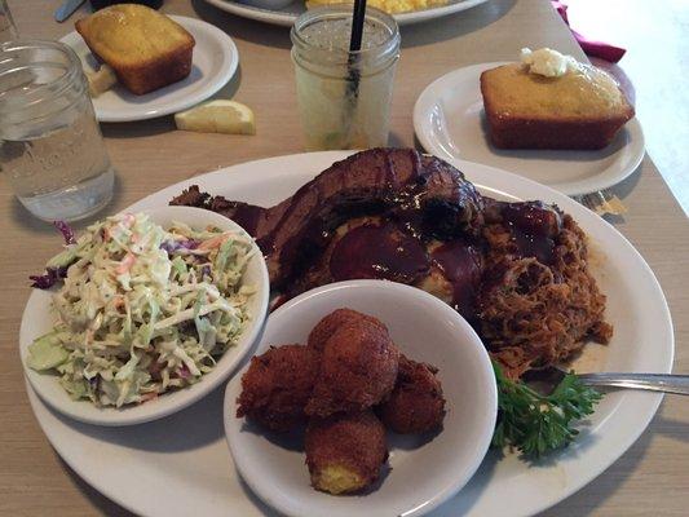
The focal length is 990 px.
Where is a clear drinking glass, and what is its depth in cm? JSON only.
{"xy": [344, 78], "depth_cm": 63.8}
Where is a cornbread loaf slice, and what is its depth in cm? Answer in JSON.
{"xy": [552, 107], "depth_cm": 68.6}
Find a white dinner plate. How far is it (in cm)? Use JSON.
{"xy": [471, 142], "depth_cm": 71.4}
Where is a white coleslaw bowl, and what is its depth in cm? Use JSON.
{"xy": [164, 401], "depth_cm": 48.7}
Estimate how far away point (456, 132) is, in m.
0.720
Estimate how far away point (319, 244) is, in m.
0.564
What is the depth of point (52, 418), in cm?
49.6
